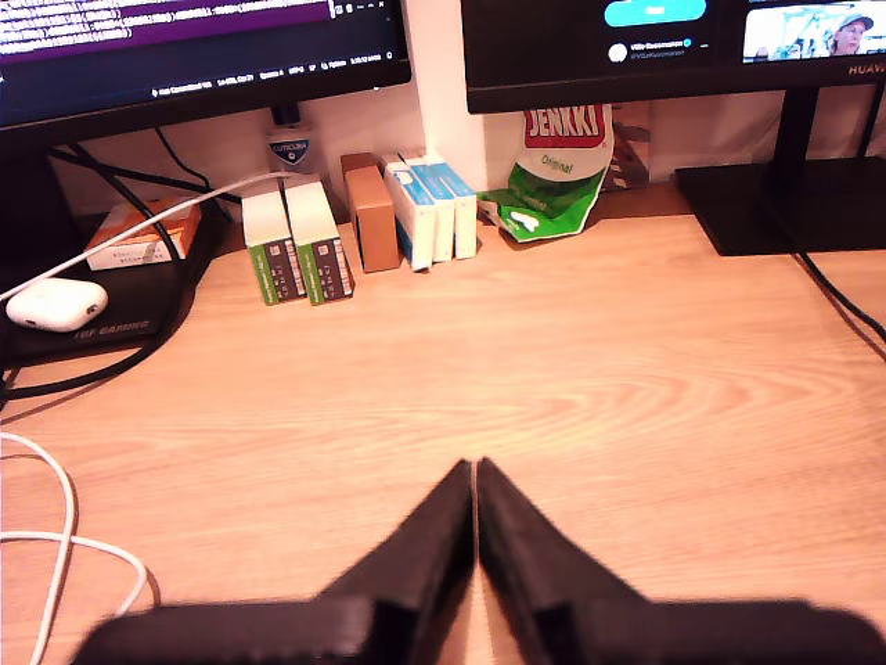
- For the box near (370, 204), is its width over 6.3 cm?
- no
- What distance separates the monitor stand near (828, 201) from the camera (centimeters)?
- Around 52.1 cm.
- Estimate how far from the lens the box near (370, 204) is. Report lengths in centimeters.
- Maybe 48.1 cm.
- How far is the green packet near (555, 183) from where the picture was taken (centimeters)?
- 56.3 cm from the camera.
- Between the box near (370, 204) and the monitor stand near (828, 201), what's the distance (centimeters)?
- Around 37.6 cm, point to point.
